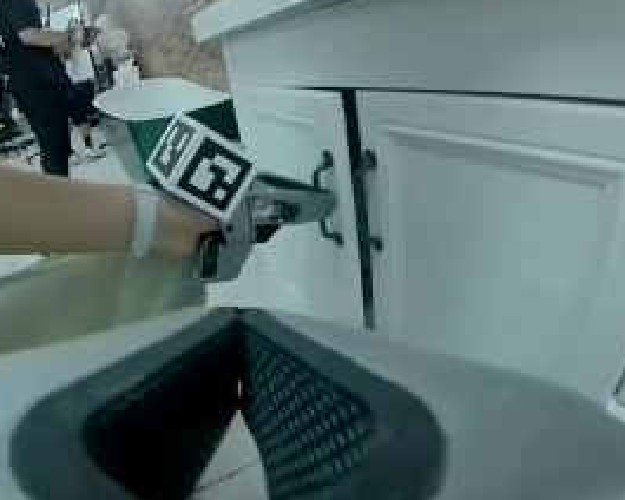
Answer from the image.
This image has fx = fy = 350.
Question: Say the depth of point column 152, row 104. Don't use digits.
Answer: One hundred seventy-four centimetres.

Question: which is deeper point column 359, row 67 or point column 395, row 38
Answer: Point column 359, row 67.

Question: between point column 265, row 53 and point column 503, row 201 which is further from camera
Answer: Point column 265, row 53.

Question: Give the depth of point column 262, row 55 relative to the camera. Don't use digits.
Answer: Forty-seven centimetres.

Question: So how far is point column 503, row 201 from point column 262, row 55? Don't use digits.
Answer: Thirty-eight centimetres.

